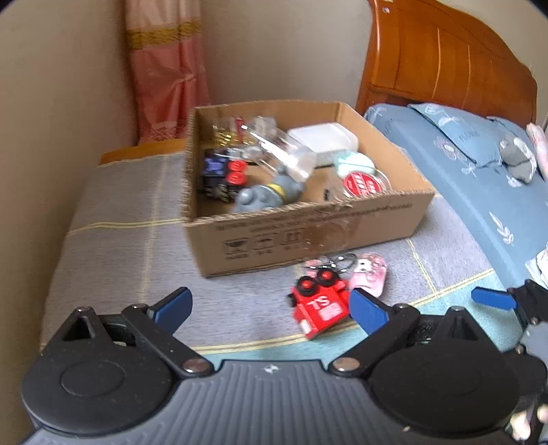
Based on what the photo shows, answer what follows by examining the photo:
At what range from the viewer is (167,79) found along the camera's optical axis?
0.614 metres

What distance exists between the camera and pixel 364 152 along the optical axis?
0.349 meters

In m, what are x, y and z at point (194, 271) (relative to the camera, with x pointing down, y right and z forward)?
(0.041, -0.075, 0.239)

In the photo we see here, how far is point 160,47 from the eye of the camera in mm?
518

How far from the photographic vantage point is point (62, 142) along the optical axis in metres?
0.312

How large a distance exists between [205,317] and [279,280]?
0.078 meters

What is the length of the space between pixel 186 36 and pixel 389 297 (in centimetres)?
76.5

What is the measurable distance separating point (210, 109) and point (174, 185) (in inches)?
5.00

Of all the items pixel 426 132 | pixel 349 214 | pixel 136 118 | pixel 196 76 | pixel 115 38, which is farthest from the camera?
pixel 426 132

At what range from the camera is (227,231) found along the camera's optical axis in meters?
0.192

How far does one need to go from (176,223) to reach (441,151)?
0.854 m

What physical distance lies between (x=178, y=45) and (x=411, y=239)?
2.386 ft

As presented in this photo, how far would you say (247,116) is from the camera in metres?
0.363

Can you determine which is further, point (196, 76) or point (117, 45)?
point (196, 76)

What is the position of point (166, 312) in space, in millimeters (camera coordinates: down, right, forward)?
(37, -47, 103)

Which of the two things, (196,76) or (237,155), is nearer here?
(237,155)

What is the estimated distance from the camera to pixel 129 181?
320mm

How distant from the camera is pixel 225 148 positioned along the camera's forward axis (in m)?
0.339

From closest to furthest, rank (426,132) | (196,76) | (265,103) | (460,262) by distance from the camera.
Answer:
1. (460,262)
2. (265,103)
3. (196,76)
4. (426,132)

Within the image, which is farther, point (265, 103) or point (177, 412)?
point (265, 103)

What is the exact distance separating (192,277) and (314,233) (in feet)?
0.398

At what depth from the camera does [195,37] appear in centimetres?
56.7

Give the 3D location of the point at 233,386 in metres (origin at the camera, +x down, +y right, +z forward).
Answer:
(0.037, -0.009, 0.052)
